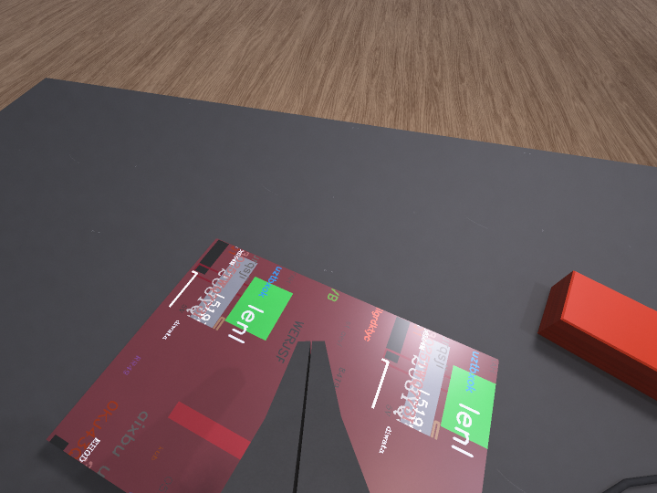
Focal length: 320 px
<question>how far sideways is the book from the tool tip</question>
<answer>5.6cm to the left</answer>
<question>Hand frame: the book's up/down offset from the tool axis?</question>
<answer>4.5cm down</answer>
<question>Could you tell me how far to the left or right the surface at column 187, row 472 is from the fingers?</question>
<answer>7.4cm to the left</answer>
<question>Should you shift left or right to be lined up with the surface at column 285, row 126?</question>
<answer>left</answer>
<question>does the surface at column 316, row 260 fall within 40cm of gripper tips</question>
<answer>yes</answer>
